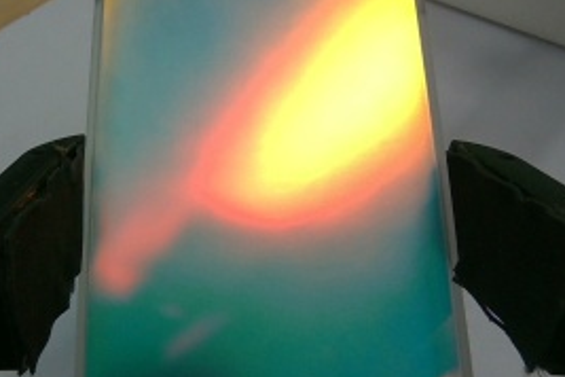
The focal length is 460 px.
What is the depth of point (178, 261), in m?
0.087
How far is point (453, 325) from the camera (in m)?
0.083
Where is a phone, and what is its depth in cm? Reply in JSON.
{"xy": [269, 293], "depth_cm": 8.5}
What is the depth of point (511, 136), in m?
0.242
